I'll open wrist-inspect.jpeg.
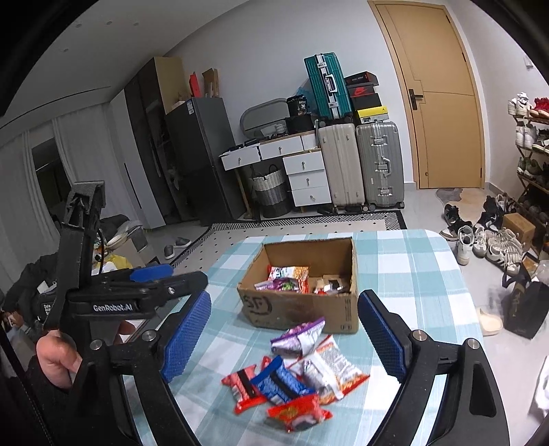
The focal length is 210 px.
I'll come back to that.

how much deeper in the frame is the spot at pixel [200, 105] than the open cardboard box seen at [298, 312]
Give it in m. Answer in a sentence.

The front-to-back separation from the open cardboard box seen at [298, 312] back to the spot at pixel [200, 105] is 1.57 meters.

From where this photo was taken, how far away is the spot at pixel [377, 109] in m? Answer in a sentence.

The distance between the lens and the spot at pixel [377, 109] is 1.53 meters.

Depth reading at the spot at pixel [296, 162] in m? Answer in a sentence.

Measured from the camera, the spot at pixel [296, 162] is 1.95 meters away.

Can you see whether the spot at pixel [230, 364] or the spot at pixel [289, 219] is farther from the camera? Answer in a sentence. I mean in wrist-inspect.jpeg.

From the camera's viewpoint, the farther of the spot at pixel [230, 364] and the spot at pixel [289, 219] is the spot at pixel [289, 219].

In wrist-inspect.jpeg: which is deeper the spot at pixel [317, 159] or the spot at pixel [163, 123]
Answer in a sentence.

When the spot at pixel [317, 159] and the spot at pixel [163, 123] are compared by camera distance, the farther is the spot at pixel [163, 123].

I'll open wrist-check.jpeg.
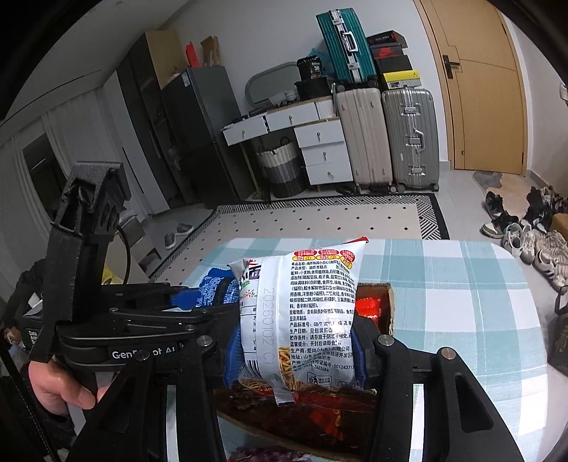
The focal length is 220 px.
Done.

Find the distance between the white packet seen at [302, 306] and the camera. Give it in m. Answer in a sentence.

The estimated depth of the white packet seen at [302, 306] from the camera is 0.09 meters.

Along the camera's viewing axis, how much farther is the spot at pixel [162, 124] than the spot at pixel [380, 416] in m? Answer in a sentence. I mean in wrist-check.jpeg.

Depth-wise, the spot at pixel [162, 124] exceeds the spot at pixel [380, 416] by 1.98 meters.

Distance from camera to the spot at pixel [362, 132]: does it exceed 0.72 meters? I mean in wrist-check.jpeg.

Yes.

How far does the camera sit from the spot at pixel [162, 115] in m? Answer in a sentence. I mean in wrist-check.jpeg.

In camera coordinates, the spot at pixel [162, 115] has a depth of 1.94 meters.

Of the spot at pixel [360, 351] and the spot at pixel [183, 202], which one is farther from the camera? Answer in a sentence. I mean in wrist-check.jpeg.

Comparing how far the spot at pixel [183, 202] and the spot at pixel [360, 351] are from the camera, the farther is the spot at pixel [183, 202].

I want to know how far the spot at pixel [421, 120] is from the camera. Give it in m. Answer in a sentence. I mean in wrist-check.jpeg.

From where the picture was taken, the spot at pixel [421, 120] is about 1.16 meters away.

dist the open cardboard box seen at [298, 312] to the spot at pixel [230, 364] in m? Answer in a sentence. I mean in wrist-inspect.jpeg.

The actual distance between the open cardboard box seen at [298, 312] and the spot at pixel [230, 364] is close to 0.18 meters.

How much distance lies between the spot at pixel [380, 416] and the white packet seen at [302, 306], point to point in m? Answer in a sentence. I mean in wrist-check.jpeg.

In the real scene, the spot at pixel [380, 416] and the white packet seen at [302, 306] are separated by 0.05 meters, point to point.

